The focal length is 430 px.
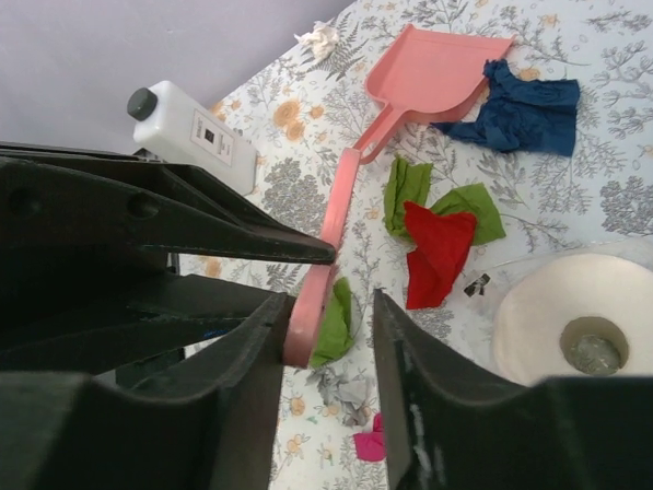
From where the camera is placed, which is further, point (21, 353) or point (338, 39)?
point (338, 39)

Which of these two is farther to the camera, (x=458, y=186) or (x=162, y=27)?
(x=162, y=27)

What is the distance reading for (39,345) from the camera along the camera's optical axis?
4.95 inches

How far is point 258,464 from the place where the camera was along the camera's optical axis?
0.095m

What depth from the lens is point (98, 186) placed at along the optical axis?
4.99 inches

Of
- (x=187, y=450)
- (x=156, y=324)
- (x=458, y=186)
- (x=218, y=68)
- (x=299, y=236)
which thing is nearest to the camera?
(x=187, y=450)

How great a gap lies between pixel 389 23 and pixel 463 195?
0.298 meters

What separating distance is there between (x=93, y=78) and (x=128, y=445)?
2.403 feet

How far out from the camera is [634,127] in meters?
0.366

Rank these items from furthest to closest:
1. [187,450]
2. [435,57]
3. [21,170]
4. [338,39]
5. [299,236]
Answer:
[338,39] → [435,57] → [299,236] → [21,170] → [187,450]

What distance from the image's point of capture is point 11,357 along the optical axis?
12.0 centimetres

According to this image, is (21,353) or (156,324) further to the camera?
(156,324)

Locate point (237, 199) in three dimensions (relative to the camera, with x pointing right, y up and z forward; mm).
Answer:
(-40, 20, 195)

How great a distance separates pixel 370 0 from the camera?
604 mm

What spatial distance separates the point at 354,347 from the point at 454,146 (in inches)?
9.28

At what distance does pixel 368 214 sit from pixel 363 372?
0.560 feet

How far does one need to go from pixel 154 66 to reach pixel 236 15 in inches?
5.79

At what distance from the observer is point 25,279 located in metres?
0.133

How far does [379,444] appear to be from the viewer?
384 millimetres

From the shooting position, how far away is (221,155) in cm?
55.0

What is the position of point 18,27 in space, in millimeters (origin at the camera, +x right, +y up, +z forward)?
(-399, 281, 561)

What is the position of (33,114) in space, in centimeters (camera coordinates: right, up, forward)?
(-45.1, 20.1, 66.4)

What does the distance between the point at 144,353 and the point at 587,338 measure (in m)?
0.240
